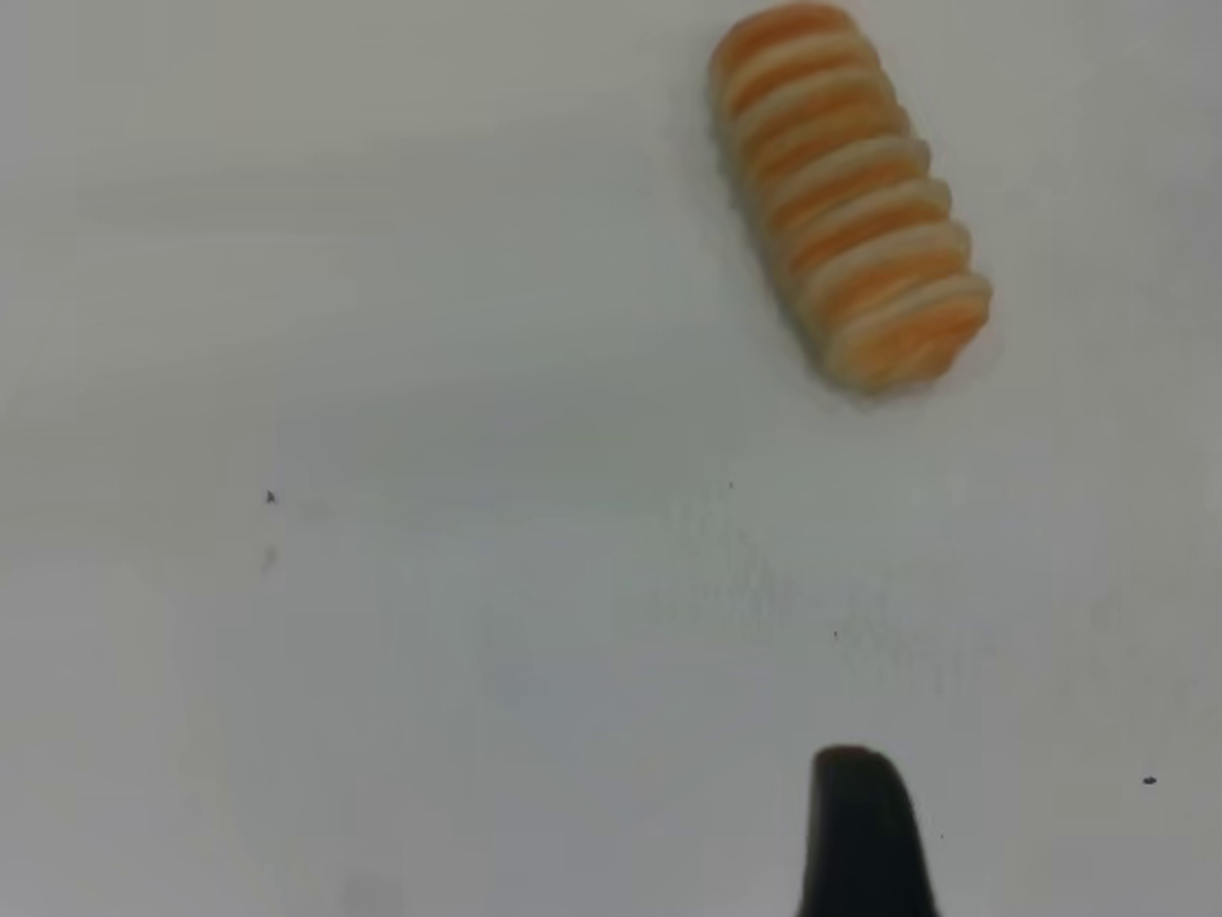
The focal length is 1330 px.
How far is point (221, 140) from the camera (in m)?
0.49
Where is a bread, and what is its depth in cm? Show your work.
Pixel: (863, 245)
Opposite edges: (759, 234), (928, 159)
Size in pixels = √((928 − 759)² + (234 − 159)²) = 185 px
Actual size ≈ 6.2 cm
Distance = focal length × actual size / size in pixels = 1330 × 6.2 / 185 = 44.6 cm
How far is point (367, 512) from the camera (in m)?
0.45
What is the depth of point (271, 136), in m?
0.49
